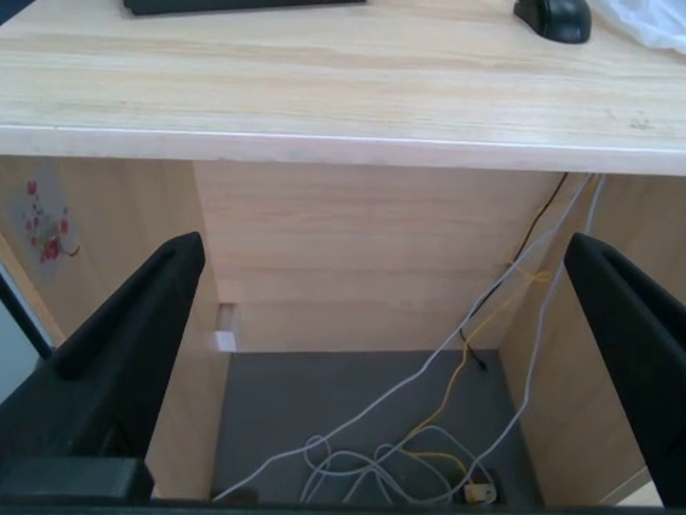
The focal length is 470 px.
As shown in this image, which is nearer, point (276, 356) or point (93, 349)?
point (93, 349)

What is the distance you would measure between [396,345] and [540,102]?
3.151 feet

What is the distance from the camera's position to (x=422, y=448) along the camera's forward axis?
107.0cm

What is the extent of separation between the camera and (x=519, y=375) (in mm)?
1131

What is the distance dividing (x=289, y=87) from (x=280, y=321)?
0.867 m

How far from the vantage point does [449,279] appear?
3.452ft

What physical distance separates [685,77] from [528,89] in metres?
0.142

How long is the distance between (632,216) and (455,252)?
13.43 inches

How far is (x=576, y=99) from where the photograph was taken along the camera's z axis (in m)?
0.332

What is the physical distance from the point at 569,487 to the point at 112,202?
97.6cm

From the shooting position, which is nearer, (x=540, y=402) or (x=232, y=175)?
(x=232, y=175)

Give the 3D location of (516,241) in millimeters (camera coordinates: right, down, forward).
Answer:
(361, -33, 975)

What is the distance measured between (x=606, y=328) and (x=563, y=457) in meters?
1.005

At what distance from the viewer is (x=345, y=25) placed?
1.289 ft

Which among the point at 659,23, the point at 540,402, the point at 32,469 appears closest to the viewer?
the point at 32,469

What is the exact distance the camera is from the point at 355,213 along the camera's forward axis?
903mm

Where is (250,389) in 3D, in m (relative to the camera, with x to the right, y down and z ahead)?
(-0.227, 0.322, 1.126)

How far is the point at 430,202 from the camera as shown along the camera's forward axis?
2.931 ft

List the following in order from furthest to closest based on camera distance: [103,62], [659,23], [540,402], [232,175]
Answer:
[540,402]
[232,175]
[659,23]
[103,62]

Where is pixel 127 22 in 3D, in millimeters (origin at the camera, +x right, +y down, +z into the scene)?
(-172, -187, 375)

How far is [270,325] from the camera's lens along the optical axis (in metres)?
1.138

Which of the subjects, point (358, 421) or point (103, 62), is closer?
point (103, 62)

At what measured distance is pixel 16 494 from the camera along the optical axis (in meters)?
0.061
